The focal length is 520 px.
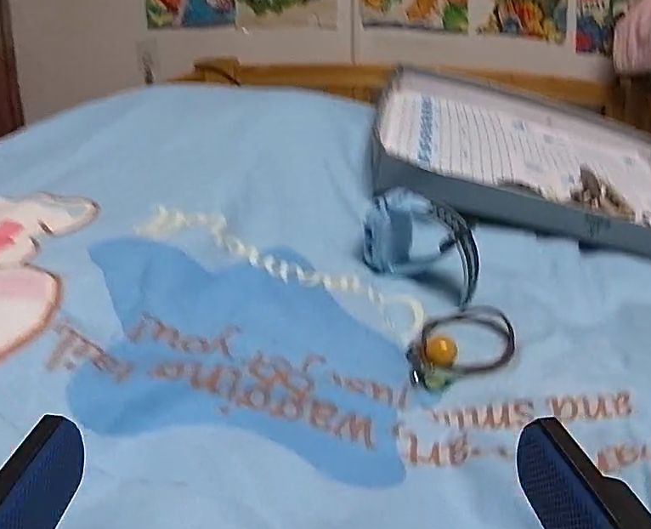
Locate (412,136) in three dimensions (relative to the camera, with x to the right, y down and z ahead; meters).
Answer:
(0.082, -0.120, 0.477)

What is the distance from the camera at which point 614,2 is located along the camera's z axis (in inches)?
41.36

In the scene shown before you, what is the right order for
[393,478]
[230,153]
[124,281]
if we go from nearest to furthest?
[393,478] → [124,281] → [230,153]

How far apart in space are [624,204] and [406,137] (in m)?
0.21

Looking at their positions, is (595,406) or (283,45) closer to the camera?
(595,406)

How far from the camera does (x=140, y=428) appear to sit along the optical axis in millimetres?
191

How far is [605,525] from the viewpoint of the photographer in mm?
69

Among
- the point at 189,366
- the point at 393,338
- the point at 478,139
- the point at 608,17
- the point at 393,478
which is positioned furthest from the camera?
the point at 608,17

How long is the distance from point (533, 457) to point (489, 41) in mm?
1259

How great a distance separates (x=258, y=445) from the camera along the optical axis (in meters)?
0.20

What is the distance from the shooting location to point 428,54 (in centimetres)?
119.2

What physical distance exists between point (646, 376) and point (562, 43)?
3.731 ft

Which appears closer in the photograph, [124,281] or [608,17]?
[124,281]

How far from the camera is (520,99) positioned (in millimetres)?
571

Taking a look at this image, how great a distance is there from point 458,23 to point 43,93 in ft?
3.86

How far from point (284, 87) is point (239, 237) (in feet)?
3.27

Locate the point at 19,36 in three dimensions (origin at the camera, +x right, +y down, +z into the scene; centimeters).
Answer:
(-90.3, -68.8, 126.0)

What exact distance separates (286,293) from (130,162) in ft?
0.60

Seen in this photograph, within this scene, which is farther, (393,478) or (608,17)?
(608,17)

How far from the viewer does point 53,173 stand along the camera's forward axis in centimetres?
37.4

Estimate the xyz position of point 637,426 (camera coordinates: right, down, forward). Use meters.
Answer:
(0.157, 0.079, 0.219)

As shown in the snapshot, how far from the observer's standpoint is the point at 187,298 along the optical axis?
27.3 cm

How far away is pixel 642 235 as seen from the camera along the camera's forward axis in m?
0.37
